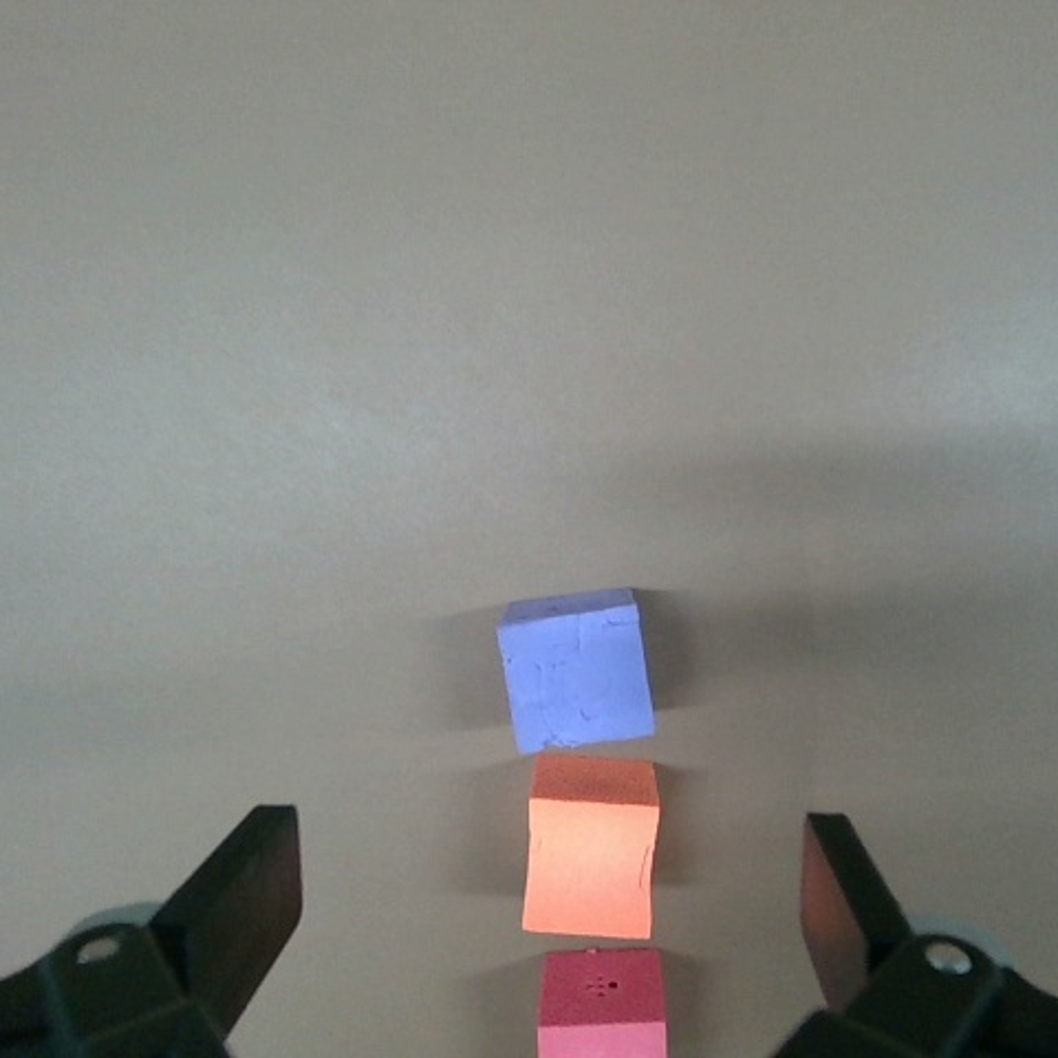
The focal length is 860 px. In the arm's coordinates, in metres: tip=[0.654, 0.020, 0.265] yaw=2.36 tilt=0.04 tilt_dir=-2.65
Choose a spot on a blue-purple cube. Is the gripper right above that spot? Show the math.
Blue-purple cube: at (571, 649)
Going straight down, the gripper lands at: (578, 657)
Error right in the picture ≈ -0.004 m
Error up in the picture ≈ 0.004 m
Picture right, in the arm's axes = (cos(yaw), sin(yaw)) = (cos(2.36), sin(2.36)) = (-0.710, 0.704)
Picture up, in the arm's axes = (-sin(yaw), cos(yaw)) = (-0.704, -0.710)
Move = error right × picture right + error up × picture up = -0.004 × (-0.710, 0.704) + 0.004 × (-0.704, -0.710) = (0.000, -0.006) m
New position = tip + move = (0.654, 0.020) + (0.000, -0.006) = (0.654, 0.014) m
Distance to move = √(0.000² + (-0.006)²) = 0.006 m
Lined up (within 0.02 m)? 0.006 < 0.02, so yes
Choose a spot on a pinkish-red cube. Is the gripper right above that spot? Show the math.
Pinkish-red cube: at (602, 992)
Going straight down, the gripper lands at: (578, 657)
Error right in the picture ≈ 0.008 m
Error up in the picture ≈ -0.173 m
Picture right, in the arm's axes = (cos(yaw), sin(yaw)) = (cos(2.36), sin(2.36)) = (-0.710, 0.704)
Picture up, in the arm's axes = (-sin(yaw), cos(yaw)) = (-0.704, -0.710)
Move = error right × picture right + error up × picture up = 0.008 × (-0.710, 0.704) + (-0.173) × (-0.704, -0.710) = (0.116, 0.128) m
New position = tip + move = (0.654, 0.020) + (0.116, 0.128) = (0.770, 0.148) m
Distance to move = √(0.116² + 0.128²) = 0.173 m
Lined up (within 0.02 m)? 0.173 ≥ 0.02, so no
